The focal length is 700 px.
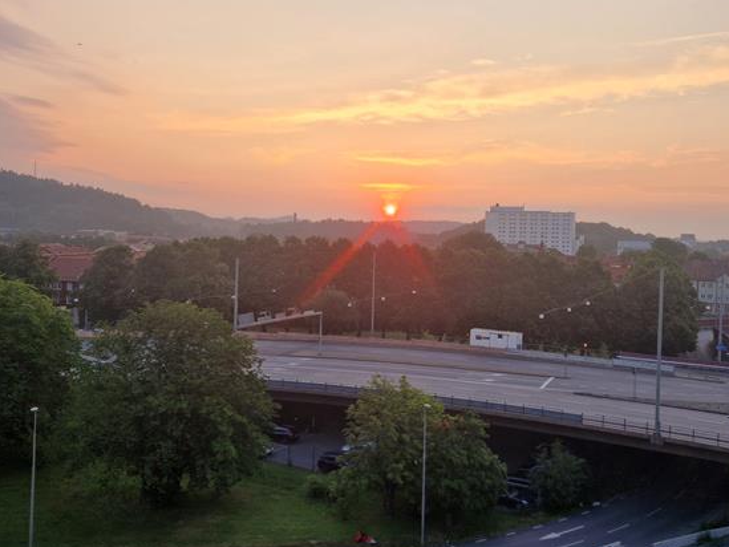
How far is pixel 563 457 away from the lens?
124ft

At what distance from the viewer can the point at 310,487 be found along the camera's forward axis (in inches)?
1478

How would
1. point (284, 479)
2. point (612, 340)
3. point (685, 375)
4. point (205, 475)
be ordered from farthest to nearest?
point (612, 340) → point (685, 375) → point (284, 479) → point (205, 475)

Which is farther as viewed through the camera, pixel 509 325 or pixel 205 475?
pixel 509 325

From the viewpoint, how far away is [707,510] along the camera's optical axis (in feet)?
119

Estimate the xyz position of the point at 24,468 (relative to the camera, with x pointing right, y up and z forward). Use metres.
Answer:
(-18.84, -10.80, 40.35)

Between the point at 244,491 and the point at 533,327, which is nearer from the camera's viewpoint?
the point at 244,491

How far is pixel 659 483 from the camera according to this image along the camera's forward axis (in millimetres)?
40438

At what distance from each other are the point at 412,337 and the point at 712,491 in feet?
143

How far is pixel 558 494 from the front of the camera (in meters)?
37.2

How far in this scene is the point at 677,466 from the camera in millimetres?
41940

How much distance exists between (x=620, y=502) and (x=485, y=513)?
8.42 metres

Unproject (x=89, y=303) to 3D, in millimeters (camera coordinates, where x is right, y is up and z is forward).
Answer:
(-31300, -3383, 81763)

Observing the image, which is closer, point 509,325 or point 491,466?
point 491,466

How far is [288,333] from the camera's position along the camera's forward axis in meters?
74.0

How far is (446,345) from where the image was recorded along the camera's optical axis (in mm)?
66901

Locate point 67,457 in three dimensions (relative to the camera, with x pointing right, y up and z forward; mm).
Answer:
(-15773, -9773, 38471)

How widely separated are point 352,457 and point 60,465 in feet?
56.7

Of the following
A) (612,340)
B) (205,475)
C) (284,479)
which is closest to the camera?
(205,475)

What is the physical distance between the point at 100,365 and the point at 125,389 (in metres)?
3.28

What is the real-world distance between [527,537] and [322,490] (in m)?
10.9

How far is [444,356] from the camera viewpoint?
62.7 m

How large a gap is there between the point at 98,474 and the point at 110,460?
134 inches
